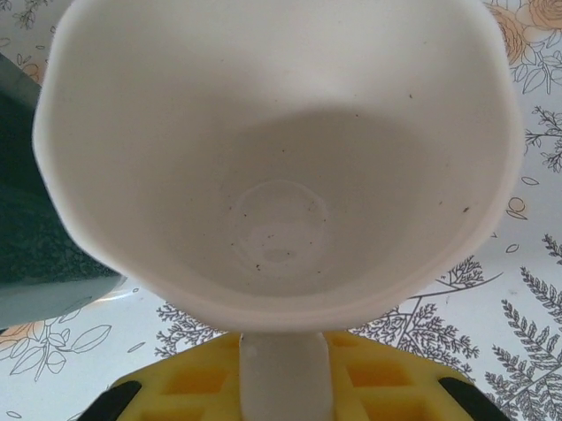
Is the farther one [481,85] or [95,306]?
[95,306]

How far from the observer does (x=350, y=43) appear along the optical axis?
0.084 m

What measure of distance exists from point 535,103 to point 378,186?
135 mm

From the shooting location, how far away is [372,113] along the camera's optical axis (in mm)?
95

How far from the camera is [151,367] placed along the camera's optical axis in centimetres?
6.9

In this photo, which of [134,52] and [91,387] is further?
[91,387]

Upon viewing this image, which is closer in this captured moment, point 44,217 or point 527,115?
point 44,217

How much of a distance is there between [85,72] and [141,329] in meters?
0.128

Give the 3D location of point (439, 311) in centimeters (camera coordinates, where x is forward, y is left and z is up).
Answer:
(15.7, -7.3, -4.6)

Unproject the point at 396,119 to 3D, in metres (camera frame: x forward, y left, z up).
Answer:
(0.087, -0.029, 0.023)

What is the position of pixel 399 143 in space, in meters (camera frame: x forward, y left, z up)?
(0.088, -0.030, 0.017)

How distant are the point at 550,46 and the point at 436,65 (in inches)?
6.67

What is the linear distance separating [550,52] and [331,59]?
6.45 inches

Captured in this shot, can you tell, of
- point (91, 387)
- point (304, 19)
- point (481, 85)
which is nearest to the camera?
point (481, 85)

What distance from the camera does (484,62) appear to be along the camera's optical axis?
0.195 ft

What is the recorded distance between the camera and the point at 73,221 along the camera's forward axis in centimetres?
5.5

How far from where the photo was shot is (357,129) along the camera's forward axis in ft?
0.344

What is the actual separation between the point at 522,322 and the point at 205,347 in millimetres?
149

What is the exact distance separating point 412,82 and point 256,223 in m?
0.087

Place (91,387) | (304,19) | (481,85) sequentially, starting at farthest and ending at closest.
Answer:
(91,387) → (304,19) → (481,85)

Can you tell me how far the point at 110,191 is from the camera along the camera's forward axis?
7.1 centimetres

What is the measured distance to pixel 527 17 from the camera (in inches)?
7.32

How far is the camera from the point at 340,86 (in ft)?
0.320
